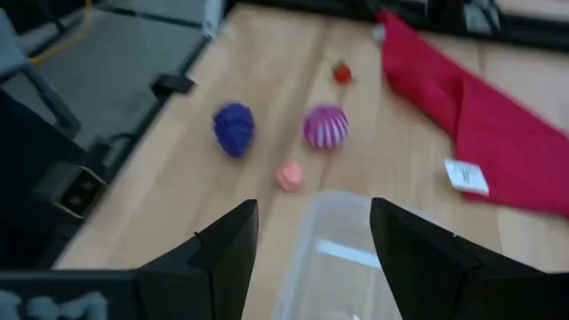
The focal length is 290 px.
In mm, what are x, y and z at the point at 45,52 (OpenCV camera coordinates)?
(-1469, -665, 1739)

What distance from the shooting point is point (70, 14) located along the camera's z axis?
1.889m

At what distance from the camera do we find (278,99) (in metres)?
0.395

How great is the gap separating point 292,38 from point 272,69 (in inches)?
3.28

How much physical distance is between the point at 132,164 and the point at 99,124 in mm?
1335

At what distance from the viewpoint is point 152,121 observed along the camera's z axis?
0.375 meters

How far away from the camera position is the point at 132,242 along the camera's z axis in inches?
11.36

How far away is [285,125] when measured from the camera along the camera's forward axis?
37.0 cm

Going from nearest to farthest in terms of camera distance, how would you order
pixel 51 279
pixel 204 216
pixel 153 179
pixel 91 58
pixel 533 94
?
1. pixel 51 279
2. pixel 204 216
3. pixel 153 179
4. pixel 533 94
5. pixel 91 58

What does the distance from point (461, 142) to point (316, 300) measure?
252 millimetres

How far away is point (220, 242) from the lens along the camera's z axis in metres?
0.069

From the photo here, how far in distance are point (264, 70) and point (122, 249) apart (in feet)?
0.971

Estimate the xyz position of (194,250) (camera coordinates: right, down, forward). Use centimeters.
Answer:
(-2.1, 2.0, 6.5)

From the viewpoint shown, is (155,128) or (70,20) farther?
(70,20)

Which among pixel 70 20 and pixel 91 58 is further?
pixel 70 20

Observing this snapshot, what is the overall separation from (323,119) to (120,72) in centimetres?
171.4

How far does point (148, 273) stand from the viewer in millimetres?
38

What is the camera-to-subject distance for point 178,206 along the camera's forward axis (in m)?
0.309

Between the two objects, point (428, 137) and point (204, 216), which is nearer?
point (204, 216)

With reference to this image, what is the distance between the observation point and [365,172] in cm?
33.2

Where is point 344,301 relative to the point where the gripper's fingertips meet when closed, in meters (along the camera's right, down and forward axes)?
(0.042, 0.108, 0.147)

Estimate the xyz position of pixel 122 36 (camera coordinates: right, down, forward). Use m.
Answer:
(-1.056, -0.811, 1.837)

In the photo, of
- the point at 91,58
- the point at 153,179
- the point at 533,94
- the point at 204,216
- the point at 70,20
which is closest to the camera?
the point at 204,216

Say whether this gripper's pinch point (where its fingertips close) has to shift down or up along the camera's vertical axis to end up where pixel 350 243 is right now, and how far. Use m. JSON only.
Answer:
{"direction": "down", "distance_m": 0.063}

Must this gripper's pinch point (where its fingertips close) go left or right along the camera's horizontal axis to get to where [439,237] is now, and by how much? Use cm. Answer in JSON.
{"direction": "right", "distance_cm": 2.8}

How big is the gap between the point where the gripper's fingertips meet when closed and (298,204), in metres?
0.203

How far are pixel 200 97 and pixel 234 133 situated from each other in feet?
0.375
